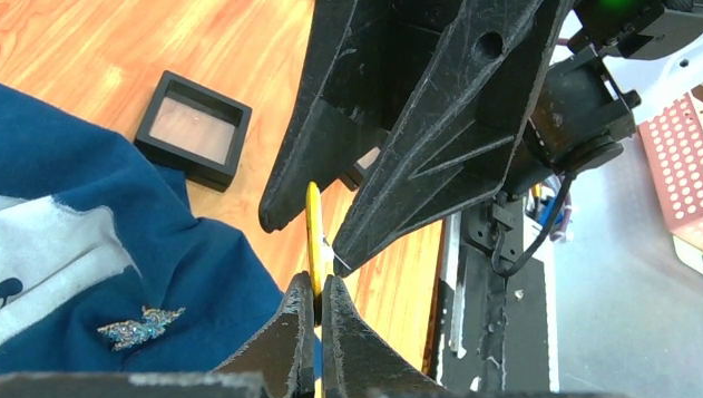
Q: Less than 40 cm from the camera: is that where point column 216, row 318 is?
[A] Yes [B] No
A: A
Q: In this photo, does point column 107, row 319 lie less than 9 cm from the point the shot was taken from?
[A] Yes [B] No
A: B
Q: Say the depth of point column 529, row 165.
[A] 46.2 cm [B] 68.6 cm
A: A
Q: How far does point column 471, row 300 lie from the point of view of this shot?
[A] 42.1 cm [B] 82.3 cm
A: A
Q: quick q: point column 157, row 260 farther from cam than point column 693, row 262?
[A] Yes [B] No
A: B
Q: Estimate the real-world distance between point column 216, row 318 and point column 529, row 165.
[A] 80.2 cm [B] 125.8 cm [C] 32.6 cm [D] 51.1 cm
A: C
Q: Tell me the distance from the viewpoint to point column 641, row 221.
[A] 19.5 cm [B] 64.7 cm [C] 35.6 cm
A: B
